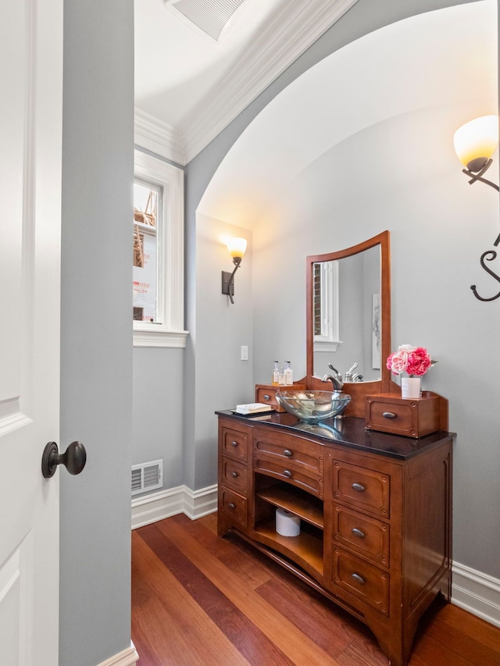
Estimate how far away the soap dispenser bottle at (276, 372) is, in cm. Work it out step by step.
Edges: (276, 360), (276, 386)
Real span ≈ 17.7 cm
Span in pixels = 386 − 360 = 26 px
Focal length ≈ 330 px
Depth = focal length × real span ÷ span in pixels = 330 × 17.7 ÷ 26 = 224.7 cm
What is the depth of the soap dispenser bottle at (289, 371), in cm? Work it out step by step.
Edges: (287, 360), (290, 386)
Real span ≈ 17.4 cm
Span in pixels = √((290 − 287)² + (386 − 360)²) = 26 px
Depth = focal length × real span ÷ span in pixels = 330 × 17.4 ÷ 26 = 220.8 cm
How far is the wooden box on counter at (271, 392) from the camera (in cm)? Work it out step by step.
Edges: (255, 392), (304, 390)
Real span ≈ 33.0 cm
Span in pixels = √((304 − 255)² + (392 − 390)²) = 49 px
Depth = focal length × real span ÷ span in pixels = 330 × 33.0 ÷ 49 = 222.2 cm
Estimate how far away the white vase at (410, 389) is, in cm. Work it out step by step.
Edges: (411, 377), (411, 399)
Real span ≈ 10.7 cm
Span in pixels = 399 − 377 = 22 px
Depth = focal length × real span ÷ span in pixels = 330 × 10.7 ÷ 22 = 160.5 cm
